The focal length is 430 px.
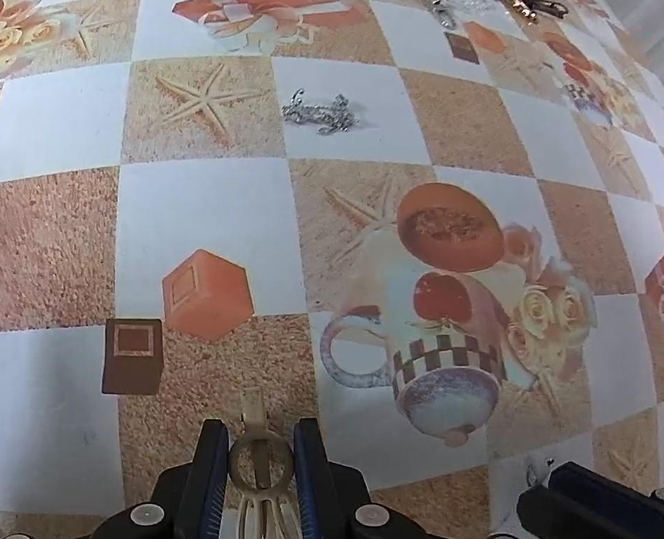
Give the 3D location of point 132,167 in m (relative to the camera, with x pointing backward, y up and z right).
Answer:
(-0.154, 0.042, -0.076)

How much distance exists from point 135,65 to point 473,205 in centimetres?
16.8

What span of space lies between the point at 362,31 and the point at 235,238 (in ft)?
0.49

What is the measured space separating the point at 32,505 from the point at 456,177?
0.711 feet

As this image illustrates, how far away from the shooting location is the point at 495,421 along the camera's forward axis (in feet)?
0.52

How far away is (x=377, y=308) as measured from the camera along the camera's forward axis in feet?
0.52

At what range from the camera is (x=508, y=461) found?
15.2 centimetres

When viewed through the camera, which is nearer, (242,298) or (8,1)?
(242,298)

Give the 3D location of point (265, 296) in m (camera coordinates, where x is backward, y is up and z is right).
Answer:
(-0.150, -0.009, -0.023)

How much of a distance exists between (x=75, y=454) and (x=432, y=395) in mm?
127

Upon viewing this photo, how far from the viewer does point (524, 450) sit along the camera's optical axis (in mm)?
156

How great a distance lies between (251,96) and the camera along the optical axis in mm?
181

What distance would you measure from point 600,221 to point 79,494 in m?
0.28

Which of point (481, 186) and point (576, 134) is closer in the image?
point (481, 186)

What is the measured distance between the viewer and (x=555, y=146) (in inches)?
9.07

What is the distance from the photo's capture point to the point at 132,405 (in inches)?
4.88

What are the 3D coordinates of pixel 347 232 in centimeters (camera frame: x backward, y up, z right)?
(-16.7, 1.4, 0.6)

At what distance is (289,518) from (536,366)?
0.392ft

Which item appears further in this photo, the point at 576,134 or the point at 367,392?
the point at 576,134

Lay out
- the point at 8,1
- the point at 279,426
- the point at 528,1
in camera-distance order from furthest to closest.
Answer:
1. the point at 528,1
2. the point at 8,1
3. the point at 279,426

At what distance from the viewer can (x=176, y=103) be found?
0.17 meters

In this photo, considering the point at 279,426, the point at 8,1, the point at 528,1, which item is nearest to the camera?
the point at 279,426

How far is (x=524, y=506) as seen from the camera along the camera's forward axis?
0.434 ft
